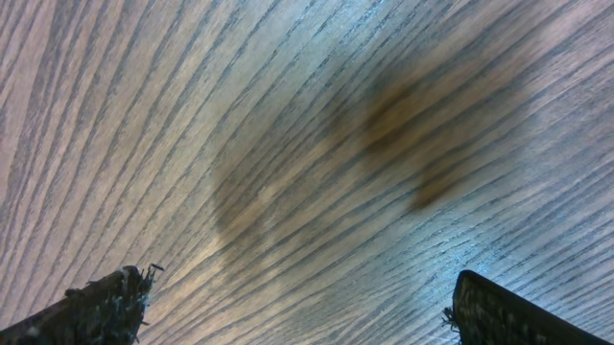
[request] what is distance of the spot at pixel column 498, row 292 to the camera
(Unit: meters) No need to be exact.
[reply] 0.08 m
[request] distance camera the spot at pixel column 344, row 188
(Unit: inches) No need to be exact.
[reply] 5 in
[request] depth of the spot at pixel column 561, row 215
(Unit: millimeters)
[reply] 111 mm
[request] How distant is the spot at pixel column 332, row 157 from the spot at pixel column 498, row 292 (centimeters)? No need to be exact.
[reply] 7 cm
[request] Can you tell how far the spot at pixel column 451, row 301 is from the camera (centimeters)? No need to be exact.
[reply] 13 cm
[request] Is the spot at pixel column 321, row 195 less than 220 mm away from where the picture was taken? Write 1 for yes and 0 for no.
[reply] 1
